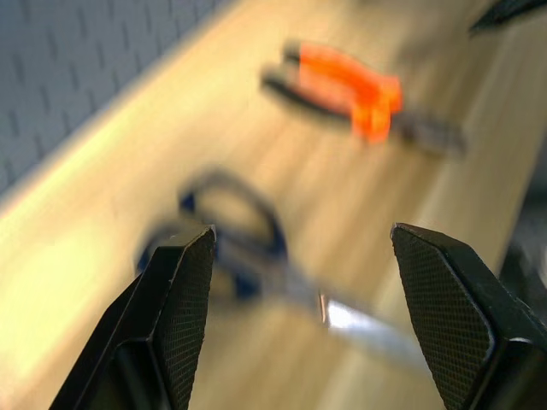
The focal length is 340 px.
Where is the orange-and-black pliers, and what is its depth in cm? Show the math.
Location: (320, 77)
Endpoints: (283, 55), (462, 152)
Span in the image = √((462 − 283)² + (152 − 55)²) = 204 px
Actual span ≈ 16.5 cm
Depth = focal length × actual span ÷ span in the image = 340 × 16.5 ÷ 204 = 27.5 cm
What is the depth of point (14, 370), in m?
0.179
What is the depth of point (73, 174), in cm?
23.5
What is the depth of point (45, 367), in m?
0.178
